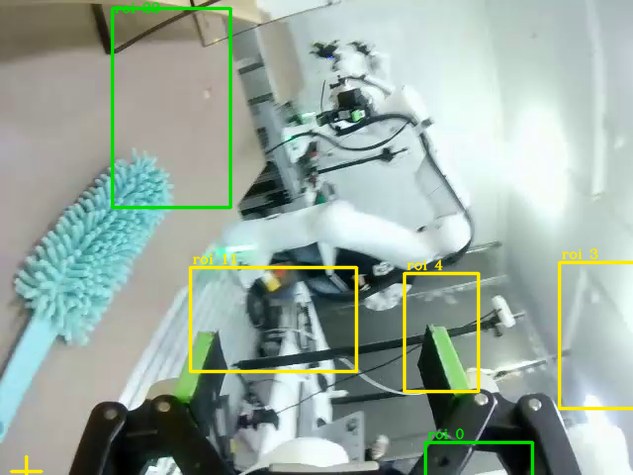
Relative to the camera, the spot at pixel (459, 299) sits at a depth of 3.77 meters.
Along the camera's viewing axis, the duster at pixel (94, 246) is 0.36 meters out.
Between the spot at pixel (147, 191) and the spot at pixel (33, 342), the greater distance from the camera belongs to the spot at pixel (147, 191).
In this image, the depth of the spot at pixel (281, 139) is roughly 2.00 meters.
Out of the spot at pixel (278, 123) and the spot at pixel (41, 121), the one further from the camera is the spot at pixel (278, 123).
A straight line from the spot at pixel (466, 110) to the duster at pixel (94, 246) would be 3.77 meters long.
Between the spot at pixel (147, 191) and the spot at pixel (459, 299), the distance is 3.83 meters.
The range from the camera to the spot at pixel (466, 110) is 3.36 meters.
